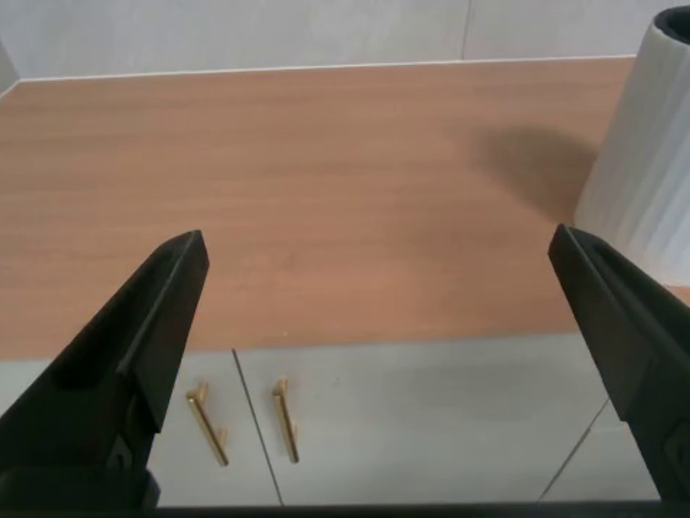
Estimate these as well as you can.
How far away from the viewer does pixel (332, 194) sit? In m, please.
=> 0.549 meters
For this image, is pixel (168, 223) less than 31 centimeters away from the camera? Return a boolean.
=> False
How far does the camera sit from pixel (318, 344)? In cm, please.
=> 39.1 centimeters
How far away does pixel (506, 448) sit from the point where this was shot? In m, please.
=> 0.615 meters
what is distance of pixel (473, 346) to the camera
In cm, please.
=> 42.0 centimeters
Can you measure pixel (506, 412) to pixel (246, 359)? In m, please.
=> 0.310 meters
